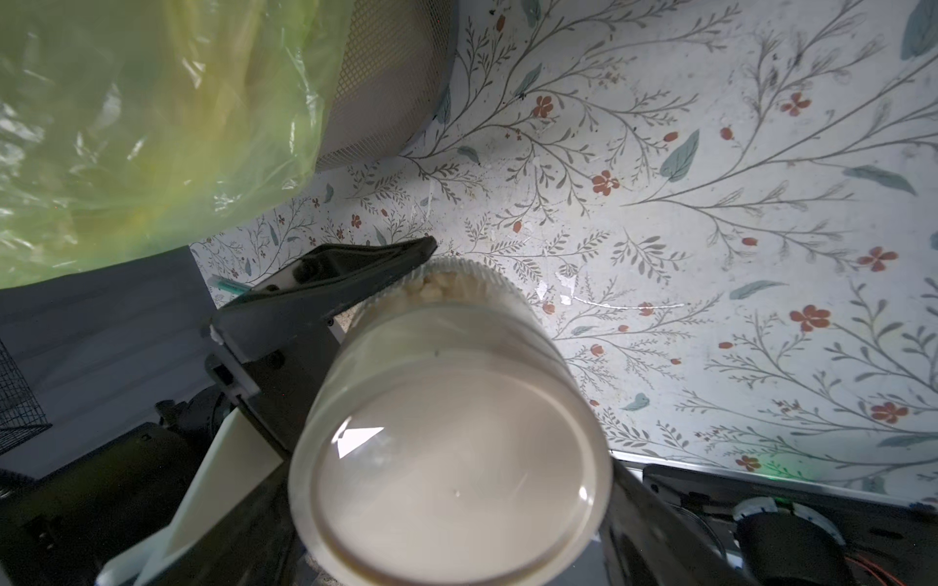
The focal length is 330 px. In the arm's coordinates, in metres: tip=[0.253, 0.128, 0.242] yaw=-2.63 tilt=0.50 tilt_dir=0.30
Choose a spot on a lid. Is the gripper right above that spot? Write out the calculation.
Lid: pixel (457, 481)
Spot straight below the gripper: (456, 475)
Offset right in the picture ≈ 0.005 m
Offset up in the picture ≈ 0.010 m
Picture right, in the arm's axes = (cos(yaw), sin(yaw)) = (cos(-2.63), sin(-2.63)) = (-0.872, -0.490)
Picture up, in the arm's axes = (-sin(yaw), cos(yaw)) = (0.490, -0.872)
Move = offset right · picture right + offset up · picture up = 0.005 · (-0.872, -0.490) + 0.010 · (0.490, -0.872) = (0.001, -0.011) m
Goal = tip + move = (0.253, 0.128) + (0.001, -0.011) = (0.254, 0.117) m
Length of the move = √(0.001² + (-0.011)²) = 0.011 m
Lined up (within 0.02 m)? 0.011 < 0.02, so yes
